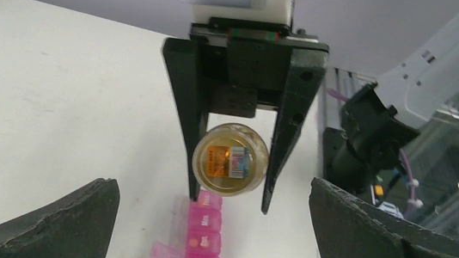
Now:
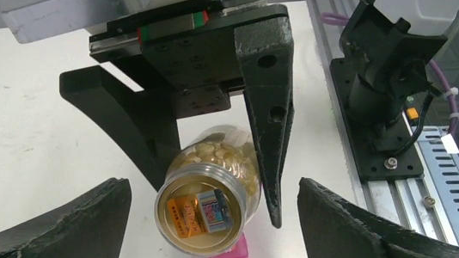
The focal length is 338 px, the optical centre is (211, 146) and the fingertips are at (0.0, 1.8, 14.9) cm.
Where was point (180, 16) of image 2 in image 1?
[260, 30]
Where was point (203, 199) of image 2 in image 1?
[234, 152]
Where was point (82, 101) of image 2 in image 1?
[174, 60]
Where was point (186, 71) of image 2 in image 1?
[245, 70]
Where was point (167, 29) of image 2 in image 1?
[249, 35]
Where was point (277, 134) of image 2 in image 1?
[291, 134]
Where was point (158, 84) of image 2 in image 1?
[215, 76]
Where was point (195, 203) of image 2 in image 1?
[227, 153]
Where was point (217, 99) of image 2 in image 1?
[249, 104]
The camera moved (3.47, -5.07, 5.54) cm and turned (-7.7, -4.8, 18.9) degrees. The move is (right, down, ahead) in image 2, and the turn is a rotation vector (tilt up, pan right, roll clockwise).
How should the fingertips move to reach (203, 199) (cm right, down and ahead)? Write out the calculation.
In image 1: (234, 152)
Lens distortion: small
Corrected for the turn = (234, 152) rotated by (7.7, 4.8, -18.9) degrees = (256, 94)
Disparity in y = 94 − 199 = -105 px
Pixels from centre = 94 − 146 = -52 px
Depth = (focal length × move down − pixels from centre × move ahead) / disparity = (338 × (-5.07) − (-52) × 5.54) / (-105) = (-1713.66 − (-288.08)) / (-105) = -1425.58 / (-105) = 13.6 cm
Right of the camera = (x − centre x) × depth / focal length = (203 − 211) × 13.6 / 338 = -0.3 cm
Down from the camera = (y − centre y) × depth / focal length = (199 − 146) × 13.6 / 338 = 2.1 cm
From the fingertips = (right, down, depth) − fingertips = (-0.3, 2.1, 13.6) − (0.0, 1.8, 14.9) = (-0.3, 0.3, -1.3) cm
If I closed now, would that point be between the fingertips? yes
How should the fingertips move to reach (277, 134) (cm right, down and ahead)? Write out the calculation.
In image 1: (291, 134)
Lens distortion: small
Corrected for the turn = (291, 134) rotated by (7.7, 4.8, -18.9) degrees = (307, 57)
Disparity in y = 57 − 134 = -77 px
Pixels from centre = 57 − 146 = -89 px
Depth = (focal length × move down − pixels from centre × move ahead) / disparity = (338 × (-5.07) − (-89) × 5.54) / (-77) = (-1713.66 − (-493.06)) / (-77) = -1220.6 / (-77) = 15.9 cm
Right of the camera = (x − centre x) × depth / focal length = (277 − 211) × 15.9 / 338 = 3.1 cm
Down from the camera = (y − centre y) × depth / focal length = (134 − 146) × 15.9 / 338 = -0.6 cm
From the fingertips = (right, down, depth) − fingertips = (3.1, -0.6, 15.9) − (0.0, 1.8, 14.9) = (3.1, -2.4, 1.0) cm
If I closed now, would that point be between the fingertips? no
